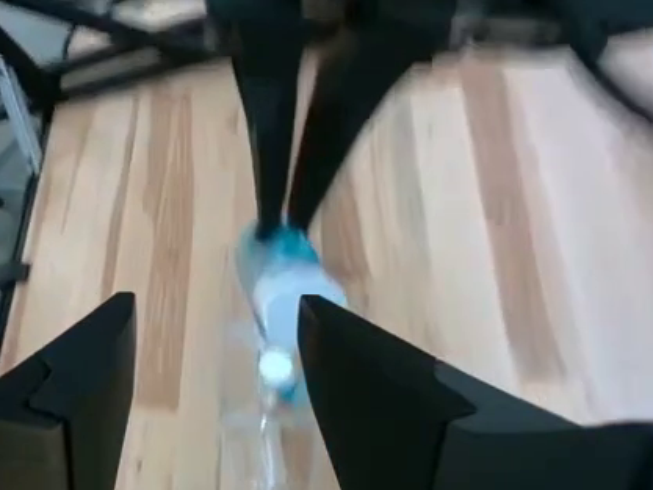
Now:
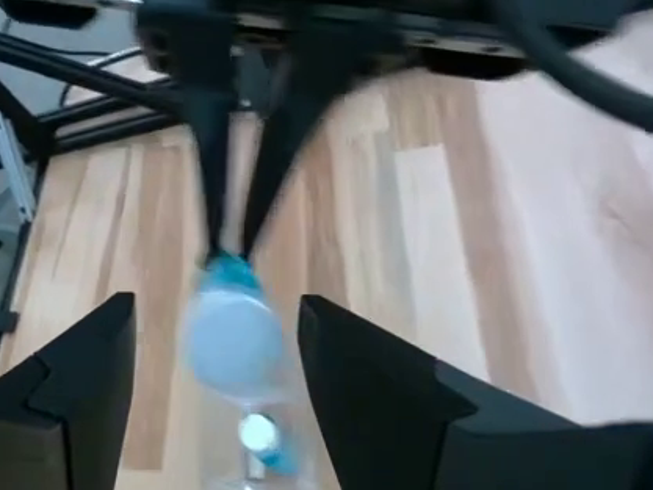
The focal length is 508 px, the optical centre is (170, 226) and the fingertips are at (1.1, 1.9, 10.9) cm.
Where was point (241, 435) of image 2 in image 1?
[261, 366]
